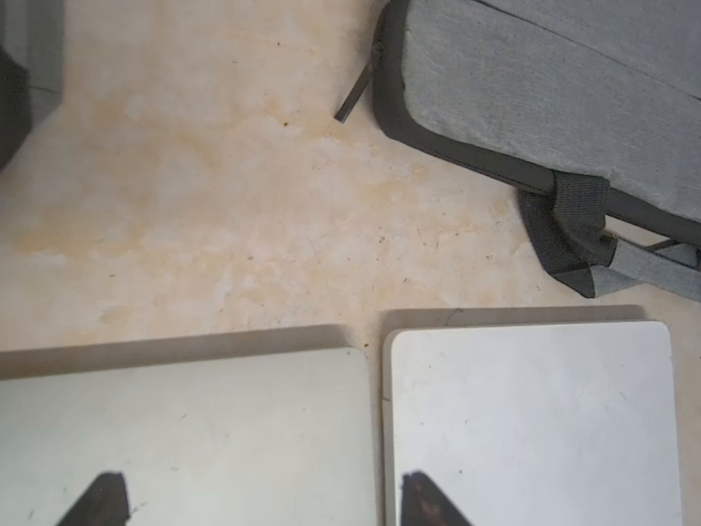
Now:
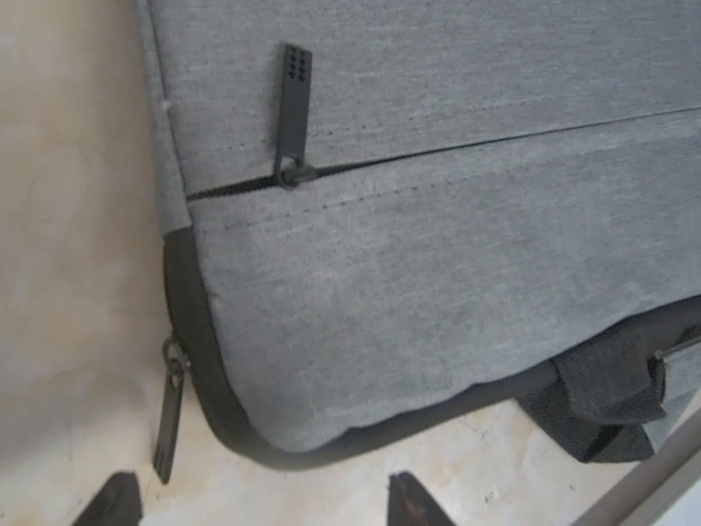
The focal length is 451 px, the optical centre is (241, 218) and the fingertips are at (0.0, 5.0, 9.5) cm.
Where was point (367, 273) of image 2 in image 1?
[477, 64]
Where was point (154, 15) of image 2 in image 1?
out of view
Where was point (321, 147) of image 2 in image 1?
out of view
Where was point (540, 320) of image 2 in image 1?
[555, 136]
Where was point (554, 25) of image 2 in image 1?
[610, 1]
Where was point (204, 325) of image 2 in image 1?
[398, 41]
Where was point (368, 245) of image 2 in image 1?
[483, 51]
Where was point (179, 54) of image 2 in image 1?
out of view
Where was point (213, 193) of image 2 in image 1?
out of view
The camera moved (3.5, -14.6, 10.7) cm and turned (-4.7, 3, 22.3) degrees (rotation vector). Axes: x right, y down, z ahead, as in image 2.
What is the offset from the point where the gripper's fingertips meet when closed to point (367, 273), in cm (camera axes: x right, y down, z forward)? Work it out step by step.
Same point in image 1: (477, 64)
Lens distortion: small
With the camera's turn undone = (477, 64) rotated by (4.7, -3, -22.3) degrees = (373, -50)
Disparity in y = -50 - 273 = -323 px
Pixels from centre = -50 - 218 = -268 px
Depth = (focal length * move down - pixels from centre * move ahead) / disparity = (451 * (-14.6) - (-268) * 10.7) / (-323) = (-6584.6 - (-2867.6)) / (-323) = -3717 / (-323) = 11.5 cm
Right of the camera = (x - centre x) * depth / focal length = (367 - 241) * 11.5 / 451 = 3.2 cm
Down from the camera = (y - centre y) * depth / focal length = (273 - 218) * 11.5 / 451 = 1.4 cm
From the fingertips = (right, down, depth) - fingertips = (3.2, 1.4, 11.5) - (0.0, 5.0, 9.5) = (3.2, -3.6, 2.0) cm
Between the fingers? no
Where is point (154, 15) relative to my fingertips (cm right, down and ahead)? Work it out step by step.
Same point in image 1: out of view, so can't triangulate
Depth by eye ~ 10.9 cm
Right of the camera ~ -2.1 cm
Down from the camera ~ -4.6 cm
From the fingertips = (right, down, depth) - fingertips = (-2.1, -4.6, 10.9) - (0.0, 5.0, 9.5) = (-2.1, -9.6, 1.4) cm
Between the fingers? no
